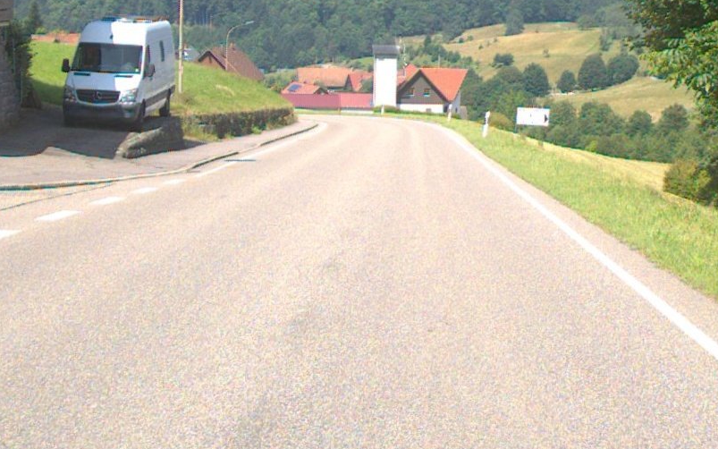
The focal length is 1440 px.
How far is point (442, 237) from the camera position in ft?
52.4

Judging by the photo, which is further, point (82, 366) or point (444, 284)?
point (444, 284)

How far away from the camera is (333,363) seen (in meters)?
8.45

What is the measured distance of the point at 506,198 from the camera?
74.1 feet

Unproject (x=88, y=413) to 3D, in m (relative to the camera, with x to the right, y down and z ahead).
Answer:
(-1.30, 0.86, 7.16)

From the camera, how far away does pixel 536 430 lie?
6.73 meters

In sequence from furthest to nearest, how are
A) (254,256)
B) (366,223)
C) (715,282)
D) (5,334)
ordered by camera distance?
(366,223) > (254,256) > (715,282) > (5,334)

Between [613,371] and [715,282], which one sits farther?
[715,282]

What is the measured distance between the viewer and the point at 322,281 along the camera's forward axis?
1204 centimetres

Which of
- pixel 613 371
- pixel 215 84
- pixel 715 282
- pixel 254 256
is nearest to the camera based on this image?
pixel 613 371

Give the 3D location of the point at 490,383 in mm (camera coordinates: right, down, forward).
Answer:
(716, 819, 7885)

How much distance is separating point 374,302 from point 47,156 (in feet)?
67.4

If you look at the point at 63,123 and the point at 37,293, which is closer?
the point at 37,293

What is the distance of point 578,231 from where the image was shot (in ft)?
55.8

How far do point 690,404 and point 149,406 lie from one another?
2729mm

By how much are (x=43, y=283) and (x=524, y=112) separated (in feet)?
173

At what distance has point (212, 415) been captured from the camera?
7.10 meters

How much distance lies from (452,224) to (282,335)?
8561 mm

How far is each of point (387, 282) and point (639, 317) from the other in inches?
101

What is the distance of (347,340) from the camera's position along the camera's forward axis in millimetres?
9178

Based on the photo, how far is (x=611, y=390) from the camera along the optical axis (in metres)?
7.74

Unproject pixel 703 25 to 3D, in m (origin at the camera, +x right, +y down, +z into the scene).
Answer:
(5.82, -3.19, 23.96)

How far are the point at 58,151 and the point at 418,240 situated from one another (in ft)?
58.3
